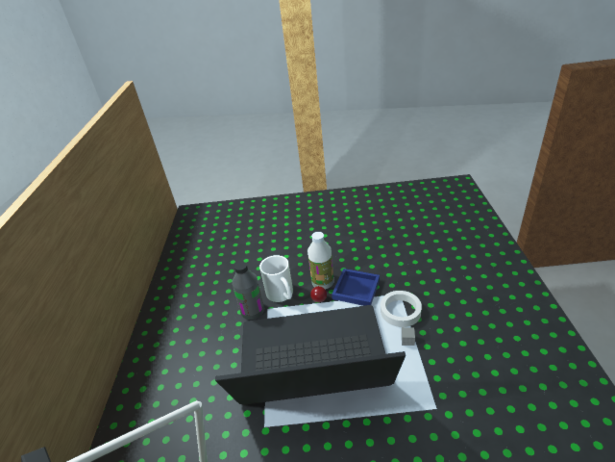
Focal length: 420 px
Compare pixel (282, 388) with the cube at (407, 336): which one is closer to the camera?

Pixel (282, 388) sits closer.

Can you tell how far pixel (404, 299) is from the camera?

Depth: 109 centimetres.

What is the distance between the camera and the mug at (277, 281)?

109 centimetres, roughly.

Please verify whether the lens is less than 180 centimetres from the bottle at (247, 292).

yes

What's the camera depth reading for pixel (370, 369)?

I'd say 78 centimetres.

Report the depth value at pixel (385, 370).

Approximately 80 centimetres.

